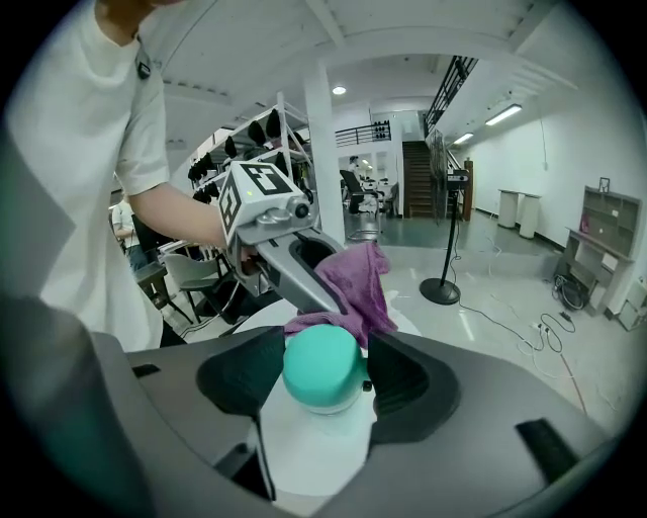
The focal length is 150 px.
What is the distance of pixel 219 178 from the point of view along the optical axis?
1.69 m

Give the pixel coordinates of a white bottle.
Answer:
[324,368]

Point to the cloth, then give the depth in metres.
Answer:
(353,286), 0.133 metres

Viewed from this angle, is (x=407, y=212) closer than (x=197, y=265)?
No

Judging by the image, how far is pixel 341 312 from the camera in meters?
0.12

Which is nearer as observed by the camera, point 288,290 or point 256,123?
point 288,290

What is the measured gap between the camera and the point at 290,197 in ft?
0.56

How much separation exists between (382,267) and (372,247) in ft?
0.07

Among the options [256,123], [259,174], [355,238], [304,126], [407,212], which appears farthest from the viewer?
[407,212]

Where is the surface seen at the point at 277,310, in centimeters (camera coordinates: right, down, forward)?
(-14.9, 17.9, 45.4)

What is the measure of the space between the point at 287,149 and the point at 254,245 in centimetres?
149.1

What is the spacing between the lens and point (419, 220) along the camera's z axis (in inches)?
116.77

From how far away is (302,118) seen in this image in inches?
55.82

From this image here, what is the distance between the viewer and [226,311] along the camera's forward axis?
0.82 meters

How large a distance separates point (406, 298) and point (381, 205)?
120.4 centimetres

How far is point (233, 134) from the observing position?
135.8 cm

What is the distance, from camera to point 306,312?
0.13 meters

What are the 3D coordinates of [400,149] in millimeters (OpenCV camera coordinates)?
(1713, -2355, 2883)

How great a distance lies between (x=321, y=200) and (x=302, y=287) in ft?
6.10
